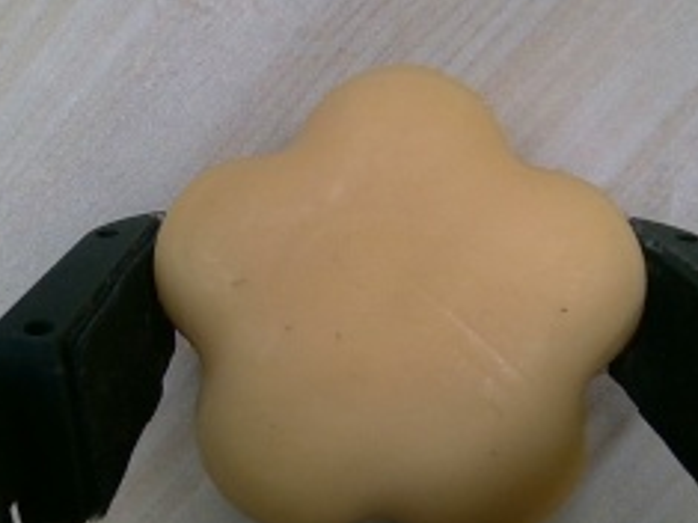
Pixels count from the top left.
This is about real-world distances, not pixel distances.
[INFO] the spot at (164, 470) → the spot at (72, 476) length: 4.4 centimetres
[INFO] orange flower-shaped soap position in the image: (399, 304)
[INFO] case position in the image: no case in this image
